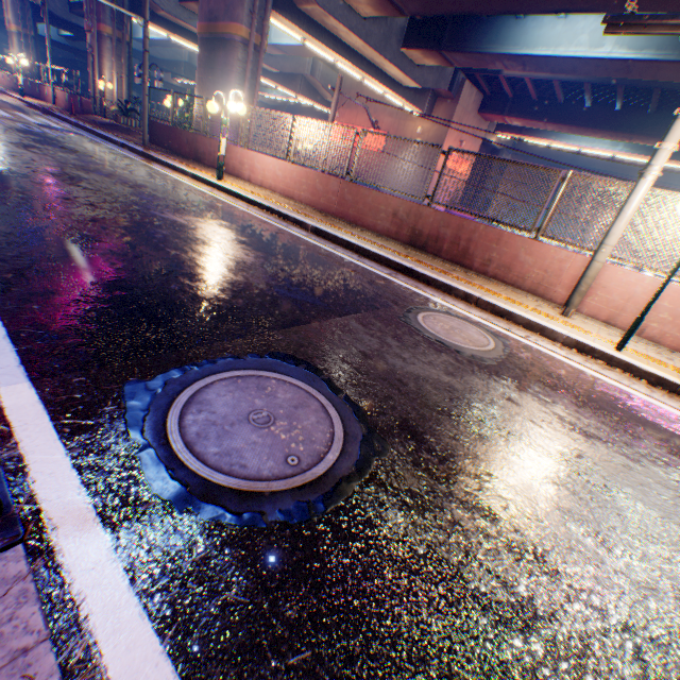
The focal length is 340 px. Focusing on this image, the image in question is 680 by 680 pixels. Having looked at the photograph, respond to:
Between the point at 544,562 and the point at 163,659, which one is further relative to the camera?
the point at 544,562

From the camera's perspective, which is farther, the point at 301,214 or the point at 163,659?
the point at 301,214

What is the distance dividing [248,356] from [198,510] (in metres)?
1.34

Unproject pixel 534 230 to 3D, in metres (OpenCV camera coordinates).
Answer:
(3.88, -2.19, 6.77)

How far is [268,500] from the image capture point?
1.62 m

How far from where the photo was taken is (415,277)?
20.9ft

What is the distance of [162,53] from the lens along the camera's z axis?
39.5 m

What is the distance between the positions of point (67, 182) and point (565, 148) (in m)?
35.6

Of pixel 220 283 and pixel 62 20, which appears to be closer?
pixel 220 283

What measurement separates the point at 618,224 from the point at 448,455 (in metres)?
5.44

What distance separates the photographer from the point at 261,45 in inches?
545

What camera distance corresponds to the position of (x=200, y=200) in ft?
26.2

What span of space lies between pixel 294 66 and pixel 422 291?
32.9 metres

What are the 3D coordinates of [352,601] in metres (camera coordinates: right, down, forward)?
(0.05, 1.03, 1.33)

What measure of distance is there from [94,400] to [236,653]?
4.80ft

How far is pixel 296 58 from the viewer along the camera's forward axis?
95.2 feet

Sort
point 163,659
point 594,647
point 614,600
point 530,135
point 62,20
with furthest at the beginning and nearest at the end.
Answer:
point 62,20, point 530,135, point 614,600, point 594,647, point 163,659

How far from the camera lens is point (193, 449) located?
5.80 feet

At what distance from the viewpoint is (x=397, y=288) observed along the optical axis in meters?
5.64

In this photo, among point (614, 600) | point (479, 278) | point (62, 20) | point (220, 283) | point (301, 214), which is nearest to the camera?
point (614, 600)

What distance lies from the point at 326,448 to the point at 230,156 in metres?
13.2

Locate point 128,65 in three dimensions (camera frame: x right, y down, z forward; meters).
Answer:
(-13.65, -17.68, 21.89)

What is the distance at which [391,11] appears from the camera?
14867 millimetres
